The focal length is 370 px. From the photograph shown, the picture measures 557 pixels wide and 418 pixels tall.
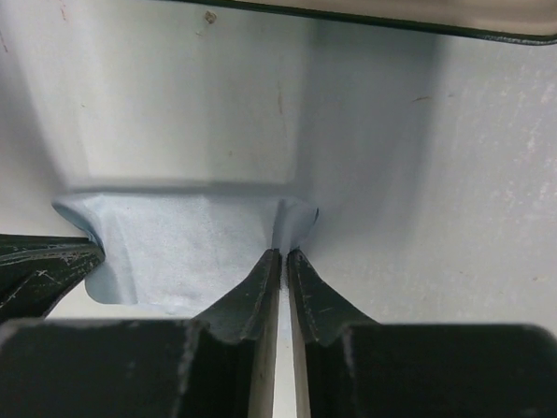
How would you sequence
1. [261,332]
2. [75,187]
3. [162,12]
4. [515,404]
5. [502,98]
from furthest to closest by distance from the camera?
1. [75,187]
2. [162,12]
3. [502,98]
4. [261,332]
5. [515,404]

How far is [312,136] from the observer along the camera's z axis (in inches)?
4.96

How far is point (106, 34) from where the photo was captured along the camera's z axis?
0.463 ft

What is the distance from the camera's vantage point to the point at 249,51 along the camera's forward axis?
123 mm

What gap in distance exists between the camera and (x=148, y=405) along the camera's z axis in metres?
0.030

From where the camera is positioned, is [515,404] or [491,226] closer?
[515,404]

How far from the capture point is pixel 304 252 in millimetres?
146

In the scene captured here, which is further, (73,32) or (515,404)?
(73,32)

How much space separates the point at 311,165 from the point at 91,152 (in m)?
0.106

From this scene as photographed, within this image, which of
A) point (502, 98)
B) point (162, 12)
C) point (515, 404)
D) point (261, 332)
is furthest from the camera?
point (162, 12)

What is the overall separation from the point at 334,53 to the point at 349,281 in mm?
84

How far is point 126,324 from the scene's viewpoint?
36 millimetres

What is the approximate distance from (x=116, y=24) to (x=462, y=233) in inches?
5.71

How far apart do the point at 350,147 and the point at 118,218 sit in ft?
0.397

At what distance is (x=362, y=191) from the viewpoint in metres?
0.127

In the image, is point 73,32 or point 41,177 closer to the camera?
point 73,32

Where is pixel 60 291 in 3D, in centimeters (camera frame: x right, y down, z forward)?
(-10.6, 4.0, 17.8)

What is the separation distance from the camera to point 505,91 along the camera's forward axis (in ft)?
0.326

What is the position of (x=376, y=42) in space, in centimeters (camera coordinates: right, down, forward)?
(2.9, -4.9, 10.7)

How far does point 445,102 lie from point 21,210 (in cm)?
22.4

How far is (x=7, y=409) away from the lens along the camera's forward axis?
0.100 ft

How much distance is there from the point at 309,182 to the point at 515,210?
6.7 centimetres

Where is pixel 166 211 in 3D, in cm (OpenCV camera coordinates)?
(-5.1, 0.1, 16.8)
